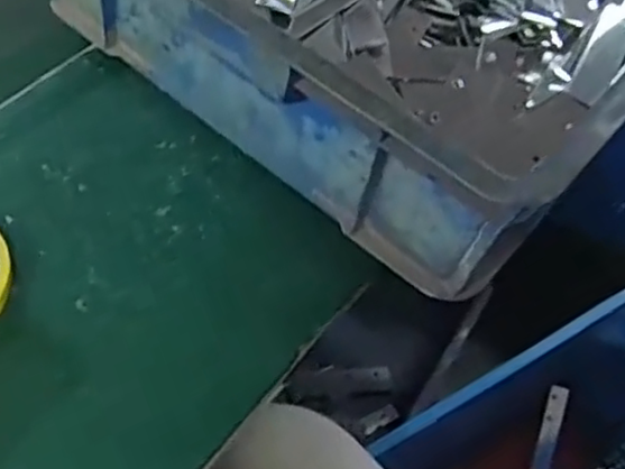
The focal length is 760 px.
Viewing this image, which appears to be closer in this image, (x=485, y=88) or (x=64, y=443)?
(x=64, y=443)

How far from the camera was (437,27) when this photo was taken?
604 millimetres

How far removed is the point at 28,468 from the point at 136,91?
0.939ft

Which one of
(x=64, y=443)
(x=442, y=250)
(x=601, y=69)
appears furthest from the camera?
(x=601, y=69)

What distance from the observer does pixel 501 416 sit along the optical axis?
1.288 metres

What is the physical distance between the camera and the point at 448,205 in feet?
1.419

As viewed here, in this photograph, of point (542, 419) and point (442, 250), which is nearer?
point (442, 250)

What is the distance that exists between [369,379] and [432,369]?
106 mm

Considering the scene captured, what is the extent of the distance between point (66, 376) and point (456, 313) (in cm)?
89.6

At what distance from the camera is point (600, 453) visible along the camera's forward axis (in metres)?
1.189

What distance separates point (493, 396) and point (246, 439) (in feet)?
2.381

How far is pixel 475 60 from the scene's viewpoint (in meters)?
0.556

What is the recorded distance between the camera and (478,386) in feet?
4.291

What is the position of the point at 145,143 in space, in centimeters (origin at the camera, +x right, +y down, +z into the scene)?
(-12.1, -6.7, 53.9)

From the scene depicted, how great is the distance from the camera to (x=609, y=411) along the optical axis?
3.782ft

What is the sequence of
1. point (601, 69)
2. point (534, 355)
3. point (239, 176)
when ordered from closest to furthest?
1. point (239, 176)
2. point (601, 69)
3. point (534, 355)

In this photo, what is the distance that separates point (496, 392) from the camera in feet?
4.188

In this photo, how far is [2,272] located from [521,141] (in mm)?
336

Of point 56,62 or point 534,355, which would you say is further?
point 534,355

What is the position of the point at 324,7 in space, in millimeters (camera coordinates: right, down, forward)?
(8, -166, 544)

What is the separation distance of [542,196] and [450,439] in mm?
1046

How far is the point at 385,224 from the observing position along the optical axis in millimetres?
484

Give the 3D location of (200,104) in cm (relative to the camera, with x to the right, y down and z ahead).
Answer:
(-8.2, -9.4, 54.0)
